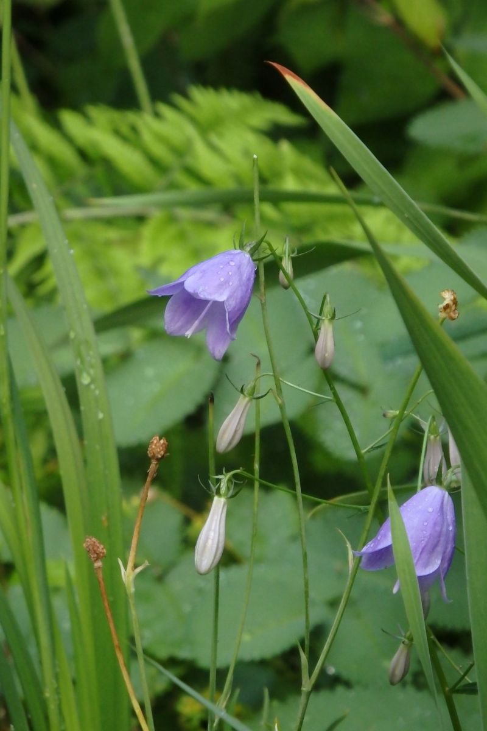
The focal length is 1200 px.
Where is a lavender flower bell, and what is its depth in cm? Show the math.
Pixel: (422, 538)
Edge pixels: (394, 593), (448, 494)
Size in the image = √((448 − 394)² + (593 − 494)²) = 113 px
Actual size ≈ 2.2 cm
Depth = focal length × actual size / size in the image = 1200 × 2.2 / 113 = 23.4 cm
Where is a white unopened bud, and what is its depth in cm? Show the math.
Pixel: (211, 537)
Edge pixels: (202, 573), (221, 497)
Size in the image = √((221 − 202)² + (573 − 497)²) = 78 px
Actual size ≈ 1.6 cm
Depth = focal length × actual size / size in the image = 1200 × 1.6 / 78 = 24.6 cm
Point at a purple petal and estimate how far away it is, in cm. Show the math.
Pixel: (224, 281)
Edge pixels: (185, 281), (253, 280)
Size in the image = √((253 − 185)² + (281 − 280)²) = 68 px
Actual size ≈ 1.4 cm
Depth = focal length × actual size / size in the image = 1200 × 1.4 / 68 = 24.7 cm
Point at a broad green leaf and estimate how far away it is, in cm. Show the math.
Pixel: (409, 589)
Edge pixels: (390, 488), (436, 703)
Size in the image = √((436 − 390)² + (703 − 488)²) = 220 px
Actual size ≈ 4.0 cm
Depth = focal length × actual size / size in the image = 1200 × 4.0 / 220 = 21.8 cm
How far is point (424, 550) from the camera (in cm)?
23.7
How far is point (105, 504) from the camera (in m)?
0.279
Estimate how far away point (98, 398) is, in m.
0.287
